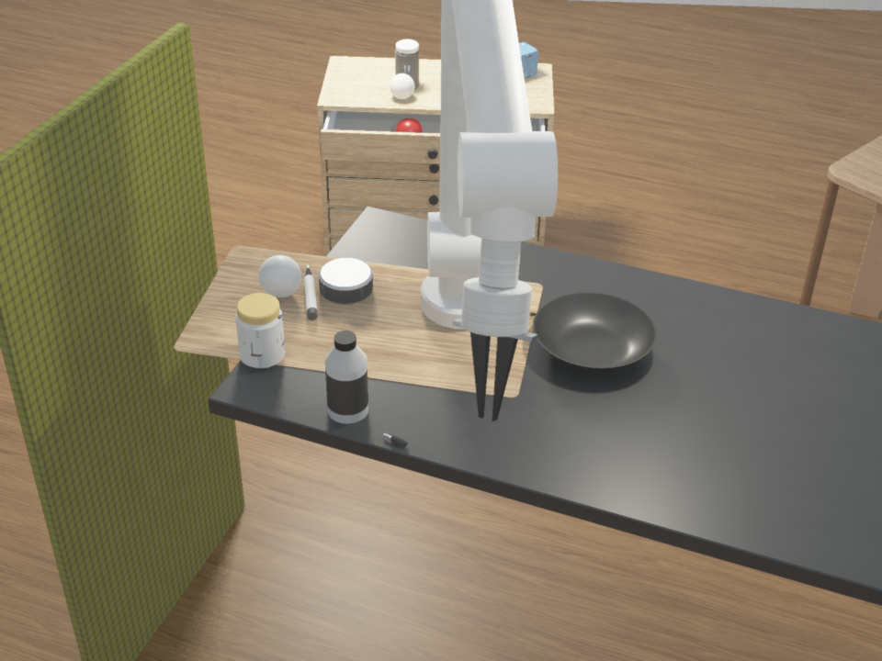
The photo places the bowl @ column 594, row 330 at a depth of 1.90 m.
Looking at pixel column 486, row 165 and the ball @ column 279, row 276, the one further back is the ball @ column 279, row 276.
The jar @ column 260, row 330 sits 1.77 m from the camera.
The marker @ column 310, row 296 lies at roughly 1.93 m from the camera.
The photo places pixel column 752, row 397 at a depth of 1.79 m.
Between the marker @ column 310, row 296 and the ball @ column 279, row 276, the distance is 0.06 m.
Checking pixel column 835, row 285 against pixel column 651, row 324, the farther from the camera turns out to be pixel column 835, row 285.
